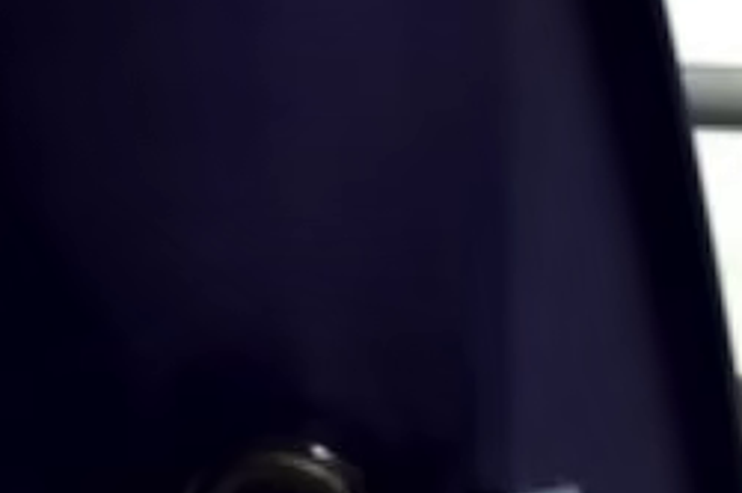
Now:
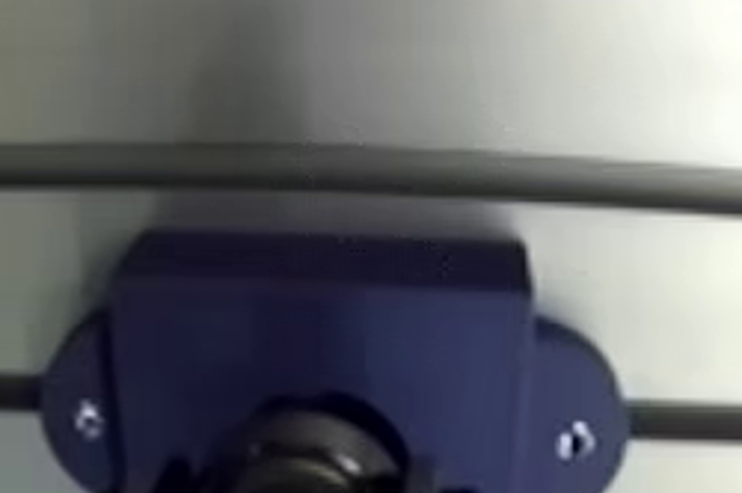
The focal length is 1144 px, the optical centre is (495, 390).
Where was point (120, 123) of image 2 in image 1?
out of view
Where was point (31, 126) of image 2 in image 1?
out of view
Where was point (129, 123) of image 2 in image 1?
out of view
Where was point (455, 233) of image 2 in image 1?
out of view
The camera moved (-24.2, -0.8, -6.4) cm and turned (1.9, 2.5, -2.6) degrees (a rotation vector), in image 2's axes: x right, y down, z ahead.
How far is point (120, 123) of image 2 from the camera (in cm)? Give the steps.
Same point in image 1: out of view, so can't triangulate
Depth by eye ≈ 20.1 cm
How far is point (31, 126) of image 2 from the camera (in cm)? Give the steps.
Same point in image 1: out of view, so can't triangulate
Depth by eye ≈ 20.0 cm
